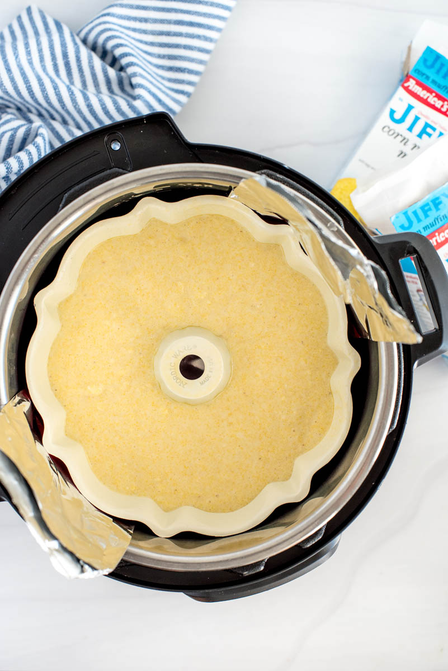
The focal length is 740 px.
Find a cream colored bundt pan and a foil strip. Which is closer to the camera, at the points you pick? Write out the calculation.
Cream colored bundt pan: pixel (77, 450), depth ≈ 46.7 cm
Foil strip: pixel (334, 259), depth ≈ 42.2 cm
Compare the depths: 42.2 < 46.7
Answer: foil strip
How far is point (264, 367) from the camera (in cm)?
47.4
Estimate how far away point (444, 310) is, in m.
0.434
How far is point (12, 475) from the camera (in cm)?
41.1
